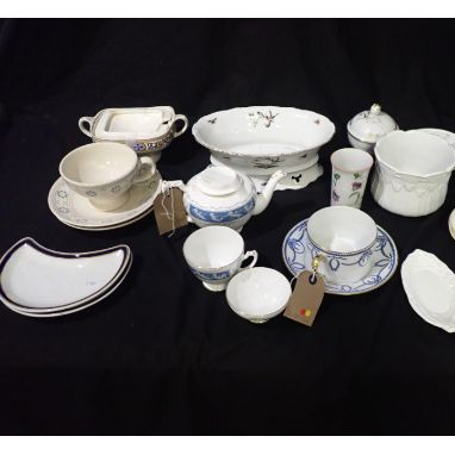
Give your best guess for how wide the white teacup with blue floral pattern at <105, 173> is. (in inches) 5.2 inches
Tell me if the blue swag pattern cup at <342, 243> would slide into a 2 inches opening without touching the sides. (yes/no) No
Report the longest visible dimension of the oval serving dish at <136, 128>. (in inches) 6.7 inches
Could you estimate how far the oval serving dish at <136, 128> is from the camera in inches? 41.7 inches
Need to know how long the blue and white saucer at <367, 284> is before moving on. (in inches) 6.0 inches
